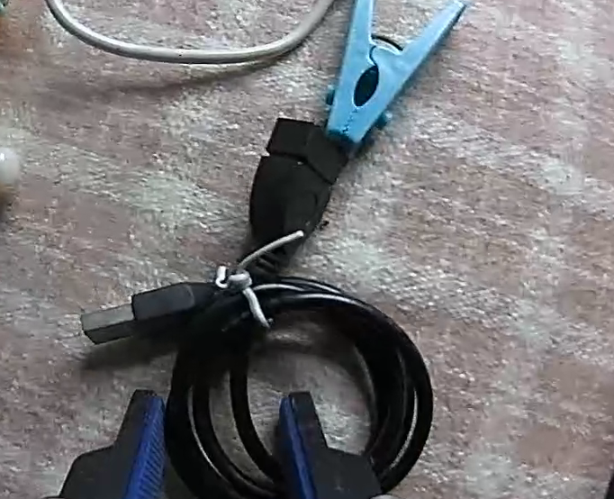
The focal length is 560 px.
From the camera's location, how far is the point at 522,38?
14.8 centimetres

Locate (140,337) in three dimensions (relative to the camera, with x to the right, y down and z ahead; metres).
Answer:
(-0.040, 0.022, 0.130)

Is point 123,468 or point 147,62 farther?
point 147,62

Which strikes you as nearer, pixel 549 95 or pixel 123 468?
pixel 123 468

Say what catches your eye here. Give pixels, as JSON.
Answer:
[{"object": "coiled black USB cable", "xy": [312, 384]}]

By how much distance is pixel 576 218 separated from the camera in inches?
5.53

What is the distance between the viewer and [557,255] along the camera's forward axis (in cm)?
13.9

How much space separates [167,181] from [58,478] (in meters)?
0.083

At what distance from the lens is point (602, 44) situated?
5.90 inches

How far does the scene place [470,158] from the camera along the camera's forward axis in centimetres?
14.2

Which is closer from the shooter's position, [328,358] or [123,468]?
[123,468]

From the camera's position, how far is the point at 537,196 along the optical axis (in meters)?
0.141

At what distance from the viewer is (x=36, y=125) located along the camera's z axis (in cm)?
13.7

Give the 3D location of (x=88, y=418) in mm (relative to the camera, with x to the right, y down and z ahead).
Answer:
(-54, 43, 128)

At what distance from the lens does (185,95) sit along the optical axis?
0.460 feet

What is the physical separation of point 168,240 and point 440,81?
84mm

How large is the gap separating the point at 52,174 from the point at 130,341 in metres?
0.050

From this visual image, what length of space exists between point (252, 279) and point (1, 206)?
0.073 meters
